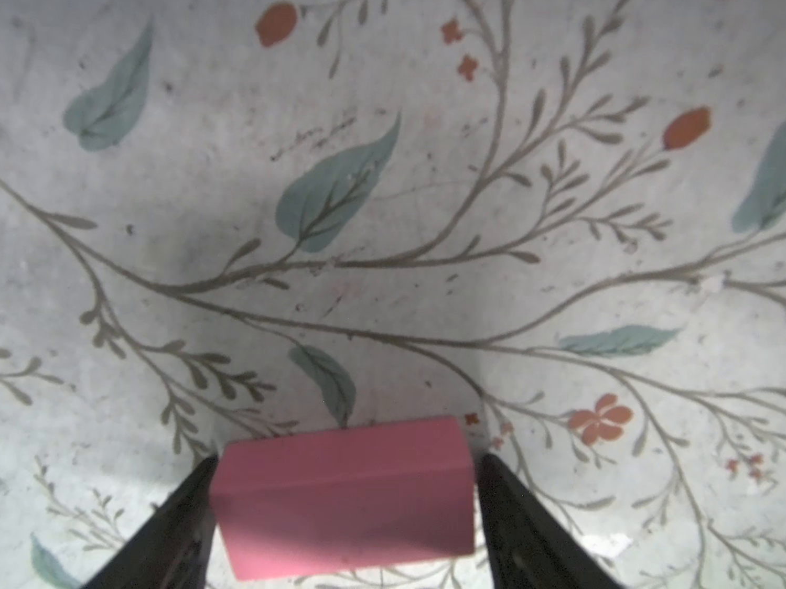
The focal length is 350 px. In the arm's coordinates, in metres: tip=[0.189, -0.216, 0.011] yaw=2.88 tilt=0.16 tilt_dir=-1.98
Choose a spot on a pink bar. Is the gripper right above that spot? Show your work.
Pink bar: pixel (343, 505)
Going straight down, the gripper lands at: (346, 479)
Gap right in the picture ≈ -0.002 m
Gap up in the picture ≈ 0.006 m (measured parallel to the ground, though from here the point appears below the landing spot)
Picture right, in the arm's axes = (cos(yaw), sin(yaw)) = (cos(2.88), sin(2.88)) = (-0.966, 0.259)
Picture up, in the arm's axes = (-sin(yaw), cos(yaw)) = (-0.259, -0.966)
Move = gap right * picture right + gap up * picture up = -0.002 * (-0.966, 0.259) + 0.006 * (-0.259, -0.966) = (0.000, -0.006) m
New position = tip + move = (0.189, -0.216) + (0.000, -0.006) = (0.189, -0.222) m
Length of the move = sqrt(0.000^2 + (-0.006)^2) = 0.006 m
Lined up (within 0.02 m)? 0.006 < 0.02, so yes
